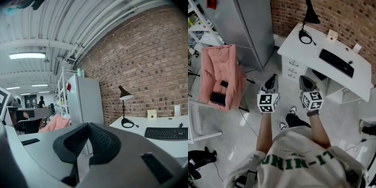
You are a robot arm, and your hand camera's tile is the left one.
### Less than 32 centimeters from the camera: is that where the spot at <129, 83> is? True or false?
False

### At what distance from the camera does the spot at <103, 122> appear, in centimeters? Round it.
108

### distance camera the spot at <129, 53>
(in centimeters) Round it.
70

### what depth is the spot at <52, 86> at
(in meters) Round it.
3.39

